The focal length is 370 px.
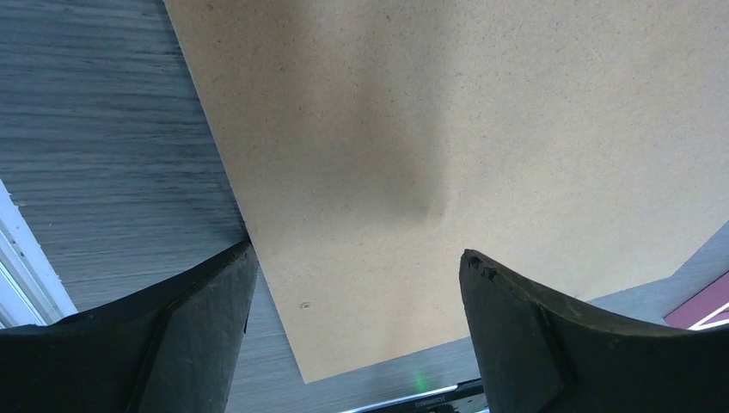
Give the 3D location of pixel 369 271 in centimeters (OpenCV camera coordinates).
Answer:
(0.2, 3.1, 18.1)

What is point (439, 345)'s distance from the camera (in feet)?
0.94

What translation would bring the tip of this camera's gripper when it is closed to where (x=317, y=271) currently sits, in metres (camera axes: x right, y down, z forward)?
(-0.018, 0.011, 0.021)

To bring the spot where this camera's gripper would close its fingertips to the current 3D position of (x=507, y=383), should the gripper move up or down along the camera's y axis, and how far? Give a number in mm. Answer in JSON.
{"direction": "down", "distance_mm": 28}

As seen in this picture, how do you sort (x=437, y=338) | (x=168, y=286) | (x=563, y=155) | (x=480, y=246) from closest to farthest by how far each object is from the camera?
(x=168, y=286), (x=563, y=155), (x=480, y=246), (x=437, y=338)

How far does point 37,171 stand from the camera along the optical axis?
10.5cm

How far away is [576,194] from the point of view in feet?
0.60

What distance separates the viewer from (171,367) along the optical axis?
0.09 m

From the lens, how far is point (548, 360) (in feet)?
0.25

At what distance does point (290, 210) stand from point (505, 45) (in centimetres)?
9.3

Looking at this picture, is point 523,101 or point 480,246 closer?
point 523,101

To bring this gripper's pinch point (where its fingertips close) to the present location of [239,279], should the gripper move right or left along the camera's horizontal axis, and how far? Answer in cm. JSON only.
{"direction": "left", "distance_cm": 4.0}

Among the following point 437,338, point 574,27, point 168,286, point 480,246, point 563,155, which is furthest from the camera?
point 437,338

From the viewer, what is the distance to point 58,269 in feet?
0.43

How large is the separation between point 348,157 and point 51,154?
0.283 ft

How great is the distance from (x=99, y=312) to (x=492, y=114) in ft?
0.42

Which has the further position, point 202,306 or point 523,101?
point 523,101

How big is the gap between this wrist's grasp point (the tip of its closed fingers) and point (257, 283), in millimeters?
53

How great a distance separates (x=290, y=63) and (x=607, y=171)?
0.16m

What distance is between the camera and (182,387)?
0.09 meters

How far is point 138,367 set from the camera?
0.240 feet

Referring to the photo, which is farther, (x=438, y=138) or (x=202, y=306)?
(x=438, y=138)

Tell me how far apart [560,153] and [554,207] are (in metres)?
0.04

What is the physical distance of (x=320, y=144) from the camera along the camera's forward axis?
0.12 meters

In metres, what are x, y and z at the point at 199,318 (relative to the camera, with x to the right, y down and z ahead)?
(-0.044, 0.030, 0.099)

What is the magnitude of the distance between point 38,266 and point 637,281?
0.38 meters

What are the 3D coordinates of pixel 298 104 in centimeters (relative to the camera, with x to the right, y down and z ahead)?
(-2.0, -3.1, 11.2)
